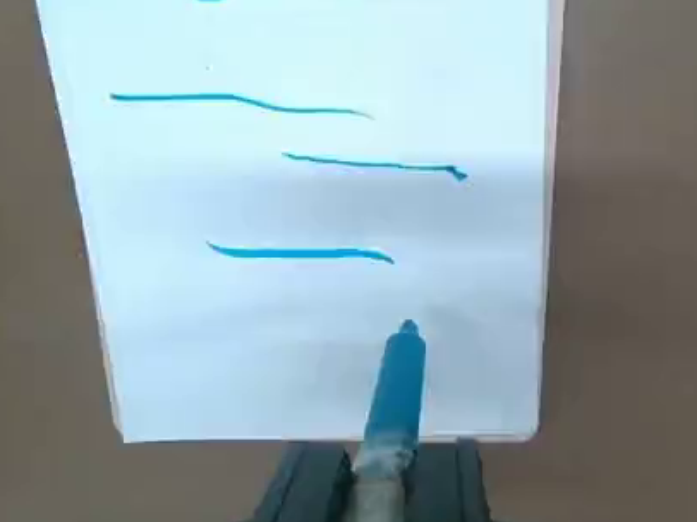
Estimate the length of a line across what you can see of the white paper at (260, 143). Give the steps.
Physical span ~ 21.8 cm
Opposite edges: (67, 143), (545, 143)
Span in pixels = 545 - 67 = 478 px
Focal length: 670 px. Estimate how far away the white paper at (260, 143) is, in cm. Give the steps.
Distance = focal length * physical span / span in pixels = 670 * 21.8 / 478 = 30.6 cm
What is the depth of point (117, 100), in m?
0.30
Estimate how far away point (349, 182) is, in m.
0.31
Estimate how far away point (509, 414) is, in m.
0.34
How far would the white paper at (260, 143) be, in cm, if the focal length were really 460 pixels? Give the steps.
Distance = focal length * physical span / span in pixels = 460 * 21.8 / 478 = 21.0 cm
